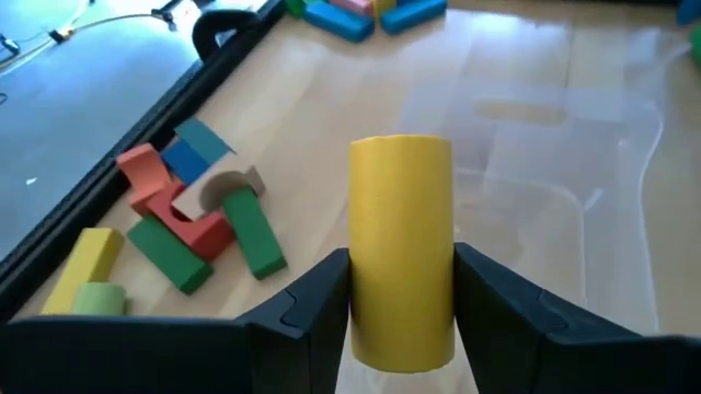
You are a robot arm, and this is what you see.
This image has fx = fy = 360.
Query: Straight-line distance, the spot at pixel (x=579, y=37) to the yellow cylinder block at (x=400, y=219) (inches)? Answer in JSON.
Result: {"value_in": 15.3}
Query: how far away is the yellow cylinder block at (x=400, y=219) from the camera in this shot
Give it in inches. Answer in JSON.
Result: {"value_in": 3.6}
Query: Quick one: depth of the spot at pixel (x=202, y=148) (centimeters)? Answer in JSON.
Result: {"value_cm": 31.4}
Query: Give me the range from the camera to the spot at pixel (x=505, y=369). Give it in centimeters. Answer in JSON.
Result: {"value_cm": 6.9}
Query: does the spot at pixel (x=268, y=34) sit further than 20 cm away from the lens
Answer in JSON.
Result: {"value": true}
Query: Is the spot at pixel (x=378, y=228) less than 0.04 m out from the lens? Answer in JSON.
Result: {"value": false}
